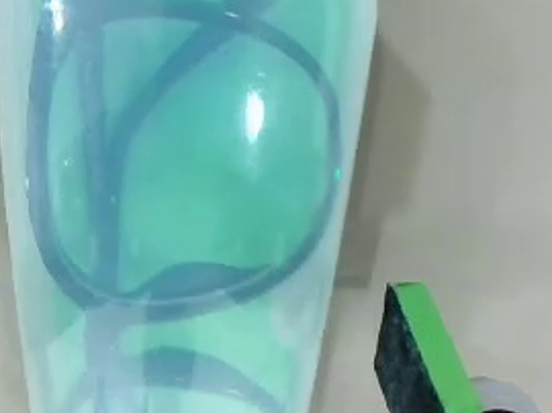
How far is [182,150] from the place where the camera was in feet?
0.378

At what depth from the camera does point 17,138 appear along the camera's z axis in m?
0.116

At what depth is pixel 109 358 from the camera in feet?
0.466

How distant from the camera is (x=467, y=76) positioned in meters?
0.142

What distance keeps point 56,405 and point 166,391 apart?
0.026 meters

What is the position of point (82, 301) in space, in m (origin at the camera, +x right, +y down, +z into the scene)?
(-0.036, 0.018, 0.135)

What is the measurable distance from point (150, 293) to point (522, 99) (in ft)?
0.273

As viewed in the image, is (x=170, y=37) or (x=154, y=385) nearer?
(x=170, y=37)

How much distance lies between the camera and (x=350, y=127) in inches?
5.00

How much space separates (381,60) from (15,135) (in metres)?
0.070

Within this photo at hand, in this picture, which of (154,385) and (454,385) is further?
(154,385)

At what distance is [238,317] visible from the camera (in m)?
0.139

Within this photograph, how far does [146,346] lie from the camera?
140mm

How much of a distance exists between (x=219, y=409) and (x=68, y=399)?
0.032 m

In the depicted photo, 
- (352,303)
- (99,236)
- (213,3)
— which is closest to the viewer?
(213,3)

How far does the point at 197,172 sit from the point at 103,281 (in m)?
0.030

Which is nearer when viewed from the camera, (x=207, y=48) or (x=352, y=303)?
(x=207, y=48)

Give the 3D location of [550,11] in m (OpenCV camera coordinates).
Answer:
(0.055, -0.037, 0.135)

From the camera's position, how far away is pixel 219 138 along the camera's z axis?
0.116 m

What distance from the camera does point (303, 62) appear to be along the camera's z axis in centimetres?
11.5

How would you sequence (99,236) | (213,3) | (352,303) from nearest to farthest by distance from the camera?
(213,3) < (99,236) < (352,303)

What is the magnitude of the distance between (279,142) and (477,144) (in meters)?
0.051

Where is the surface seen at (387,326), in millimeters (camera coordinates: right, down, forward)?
(22, 24, 144)
